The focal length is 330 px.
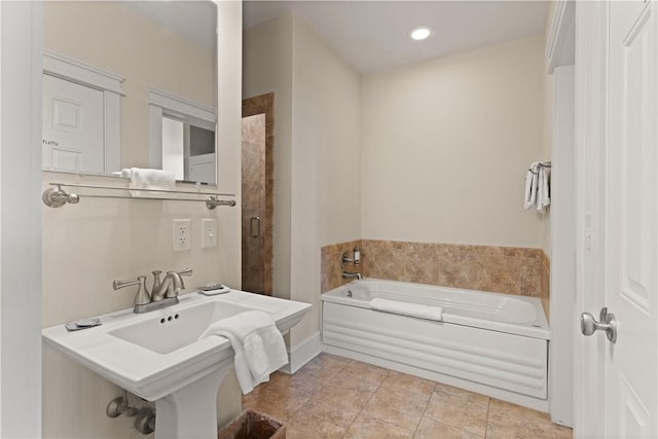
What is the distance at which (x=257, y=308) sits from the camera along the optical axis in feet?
4.51

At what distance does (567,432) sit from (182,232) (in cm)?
230

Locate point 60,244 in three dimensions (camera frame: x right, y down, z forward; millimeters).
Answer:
(-885, 81, 1097)

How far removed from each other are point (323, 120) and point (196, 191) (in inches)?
63.8

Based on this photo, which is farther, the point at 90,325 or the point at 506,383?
the point at 506,383

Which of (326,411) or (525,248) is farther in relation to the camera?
(525,248)

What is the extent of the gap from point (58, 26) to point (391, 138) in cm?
279

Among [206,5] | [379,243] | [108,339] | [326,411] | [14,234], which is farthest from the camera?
[379,243]

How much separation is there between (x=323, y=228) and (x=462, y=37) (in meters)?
1.99

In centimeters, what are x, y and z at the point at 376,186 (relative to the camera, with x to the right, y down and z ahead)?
(51, -35, 352)

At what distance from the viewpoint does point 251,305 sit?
1.41 meters

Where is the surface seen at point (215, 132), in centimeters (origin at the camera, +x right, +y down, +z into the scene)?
(-55, -43, 163)

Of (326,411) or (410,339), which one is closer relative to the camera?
(326,411)

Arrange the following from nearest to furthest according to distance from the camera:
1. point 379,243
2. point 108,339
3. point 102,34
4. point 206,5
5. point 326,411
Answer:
point 108,339 < point 102,34 < point 206,5 < point 326,411 < point 379,243

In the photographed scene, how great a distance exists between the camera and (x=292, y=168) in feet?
8.34

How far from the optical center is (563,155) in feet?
6.27

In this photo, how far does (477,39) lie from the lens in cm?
283

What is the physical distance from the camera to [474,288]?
3020 millimetres

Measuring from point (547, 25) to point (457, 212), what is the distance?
61.4 inches

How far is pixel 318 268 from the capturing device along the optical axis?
9.29ft

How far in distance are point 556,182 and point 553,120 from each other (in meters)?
0.37

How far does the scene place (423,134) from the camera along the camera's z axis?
10.7 feet

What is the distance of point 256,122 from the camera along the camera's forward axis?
120 inches
